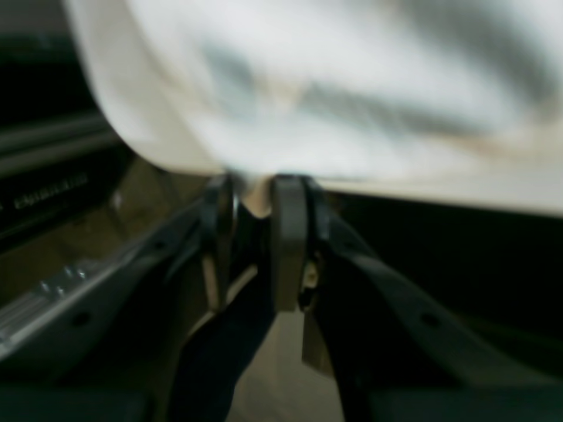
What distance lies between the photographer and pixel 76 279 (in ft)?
1.155

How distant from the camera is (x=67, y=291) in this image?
33.6cm

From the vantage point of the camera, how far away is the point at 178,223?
0.092 m

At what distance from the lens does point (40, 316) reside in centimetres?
32.1

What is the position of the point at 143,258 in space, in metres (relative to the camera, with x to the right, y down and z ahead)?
(-0.034, 0.012, 0.077)

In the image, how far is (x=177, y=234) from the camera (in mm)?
87

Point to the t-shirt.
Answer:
(348,88)

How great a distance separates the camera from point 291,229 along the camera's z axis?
90 mm

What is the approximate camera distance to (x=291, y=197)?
96mm

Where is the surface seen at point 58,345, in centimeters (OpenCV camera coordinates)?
(-3.8, 2.3, 5.2)

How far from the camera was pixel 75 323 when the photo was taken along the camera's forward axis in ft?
0.188

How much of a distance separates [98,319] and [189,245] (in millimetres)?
31

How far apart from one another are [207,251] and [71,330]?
3.9 centimetres
